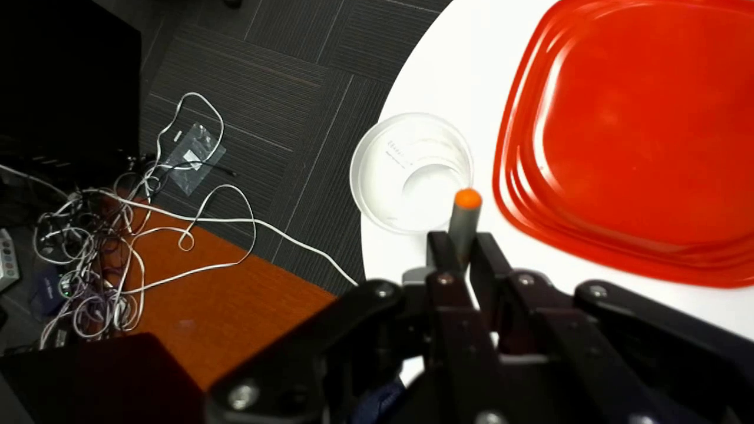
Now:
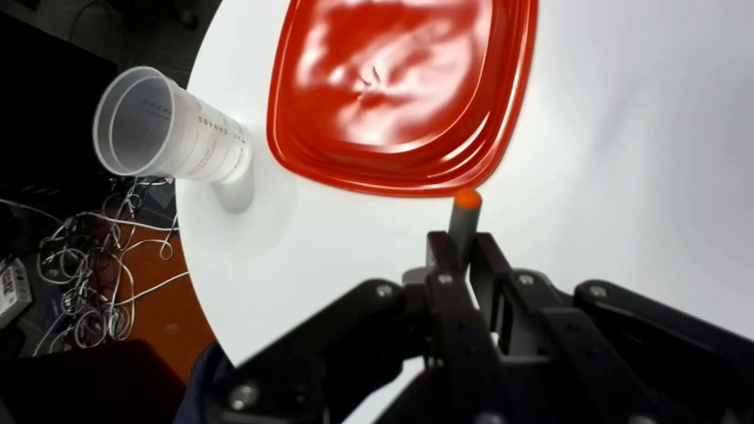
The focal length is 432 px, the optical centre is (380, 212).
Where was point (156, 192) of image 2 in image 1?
[179, 177]
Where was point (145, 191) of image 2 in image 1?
[167, 174]
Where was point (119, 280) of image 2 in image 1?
[128, 267]
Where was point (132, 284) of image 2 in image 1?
[143, 272]
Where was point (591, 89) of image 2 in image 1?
out of view
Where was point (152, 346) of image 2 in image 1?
[162, 341]
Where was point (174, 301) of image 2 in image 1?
[191, 296]
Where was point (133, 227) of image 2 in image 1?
[148, 211]
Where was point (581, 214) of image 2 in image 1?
out of view
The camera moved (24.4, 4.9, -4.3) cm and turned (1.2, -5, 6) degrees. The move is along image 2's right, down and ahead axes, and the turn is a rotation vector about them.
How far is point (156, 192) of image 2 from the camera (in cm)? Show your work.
In image 1: (179, 177)
Lens distortion: small
Without the rotation = (179, 177) rotated by (-1.2, 5, -6) degrees = (221, 206)
Shift in x = 221 - 156 = 65 px
Pixels from centre = 221 - 380 = -159 px
Depth = (focal length * move right - pixels from centre * move ahead) / shift = (432 * 24.4 - (-159) * (-4.3)) / 65 = (10540.8 - 683.7) / 65 = 9857.1 / 65 = 151.6 cm
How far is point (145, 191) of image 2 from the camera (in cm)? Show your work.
In image 1: (167, 174)
Lens distortion: small
Without the rotation = (167, 174) rotated by (-1.2, 5, -6) degrees = (210, 204)
Shift in x = 210 - 145 = 65 px
Pixels from centre = 210 - 380 = -170 px
Depth = (focal length * move right - pixels from centre * move ahead) / shift = (432 * 24.4 - (-170) * (-4.3)) / 65 = (10540.8 - 731) / 65 = 9809.8 / 65 = 150.9 cm
